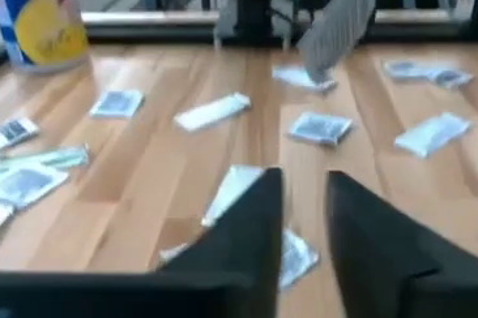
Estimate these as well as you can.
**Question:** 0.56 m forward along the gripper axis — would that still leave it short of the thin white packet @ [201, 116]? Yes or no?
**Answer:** No.

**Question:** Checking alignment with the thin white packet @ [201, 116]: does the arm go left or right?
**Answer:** Left.

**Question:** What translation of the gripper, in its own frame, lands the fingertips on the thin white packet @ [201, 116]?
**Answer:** 0.092 m to the left / 0.102 m down / 0.352 m forward.

